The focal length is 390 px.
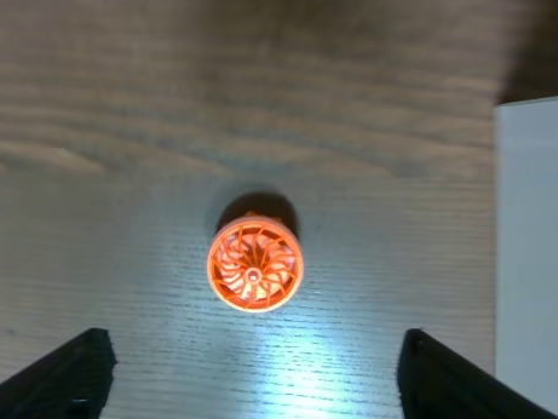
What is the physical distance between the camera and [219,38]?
20.6 cm

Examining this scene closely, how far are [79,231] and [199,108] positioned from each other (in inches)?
4.00

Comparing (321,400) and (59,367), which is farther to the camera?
(321,400)

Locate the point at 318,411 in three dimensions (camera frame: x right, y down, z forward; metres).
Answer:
(0.025, 0.128, 0.251)

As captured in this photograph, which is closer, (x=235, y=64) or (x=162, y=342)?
(x=235, y=64)

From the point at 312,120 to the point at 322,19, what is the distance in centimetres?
5.1

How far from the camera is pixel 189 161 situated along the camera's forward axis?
0.218 m

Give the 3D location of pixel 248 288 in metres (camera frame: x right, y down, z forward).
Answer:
(-0.016, 0.042, 0.206)

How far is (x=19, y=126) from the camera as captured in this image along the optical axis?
0.691 ft

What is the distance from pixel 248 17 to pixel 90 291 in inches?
7.16

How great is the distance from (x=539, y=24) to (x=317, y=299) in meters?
0.187

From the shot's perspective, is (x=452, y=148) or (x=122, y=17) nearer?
(x=122, y=17)

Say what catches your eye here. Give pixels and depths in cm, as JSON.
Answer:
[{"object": "orange toy", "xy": [256, 265], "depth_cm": 20.3}]

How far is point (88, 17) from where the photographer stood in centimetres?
20.2

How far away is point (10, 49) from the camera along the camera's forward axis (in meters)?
0.203

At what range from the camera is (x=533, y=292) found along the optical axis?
0.204m

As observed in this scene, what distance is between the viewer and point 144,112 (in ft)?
0.695

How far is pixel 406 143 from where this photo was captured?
221 millimetres
